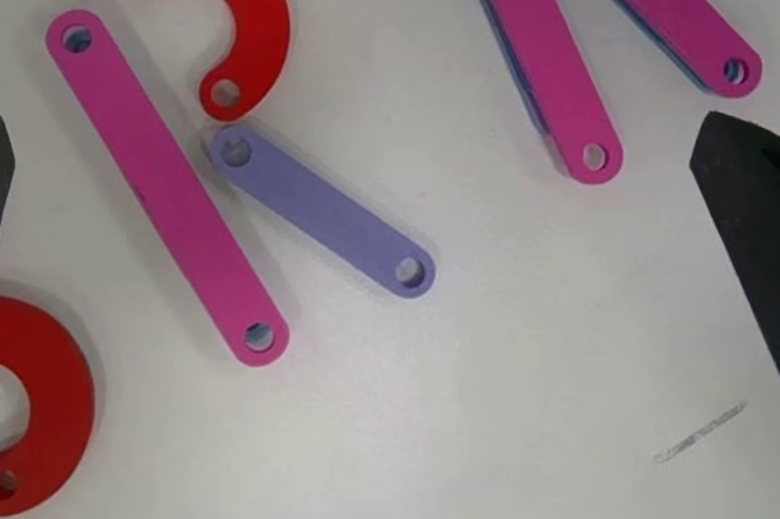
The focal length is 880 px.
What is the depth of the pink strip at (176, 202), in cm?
28.5
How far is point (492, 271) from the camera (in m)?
0.30
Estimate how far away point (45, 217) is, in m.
0.29
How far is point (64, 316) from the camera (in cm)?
29.0
